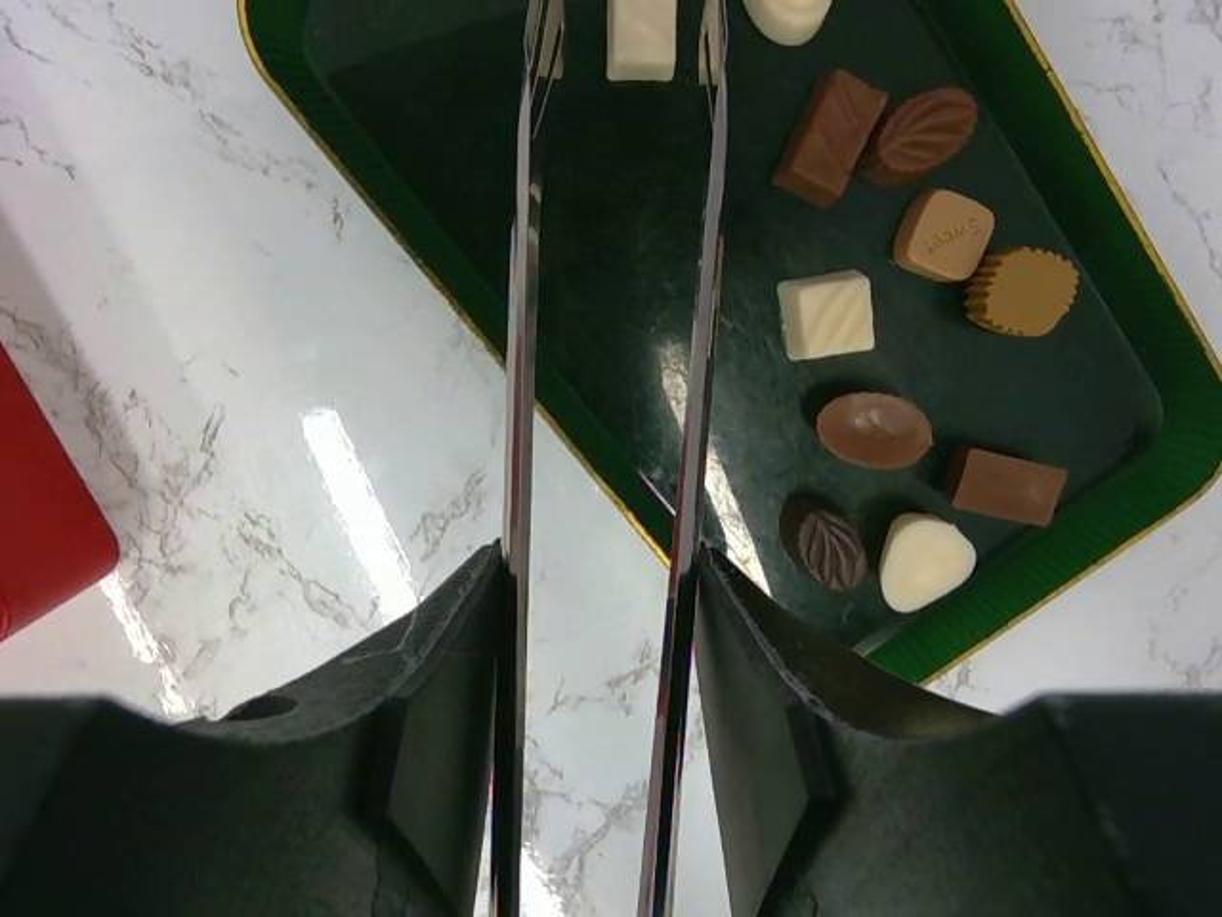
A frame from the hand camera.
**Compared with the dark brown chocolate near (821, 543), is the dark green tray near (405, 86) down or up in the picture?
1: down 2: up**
2

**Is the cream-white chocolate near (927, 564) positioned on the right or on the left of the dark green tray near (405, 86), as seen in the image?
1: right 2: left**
1

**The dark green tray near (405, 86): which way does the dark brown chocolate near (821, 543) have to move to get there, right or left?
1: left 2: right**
1

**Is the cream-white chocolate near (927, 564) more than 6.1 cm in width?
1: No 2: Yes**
1

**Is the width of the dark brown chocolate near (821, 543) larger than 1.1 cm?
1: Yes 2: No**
1

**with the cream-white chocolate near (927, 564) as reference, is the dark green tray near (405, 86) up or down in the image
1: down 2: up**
2

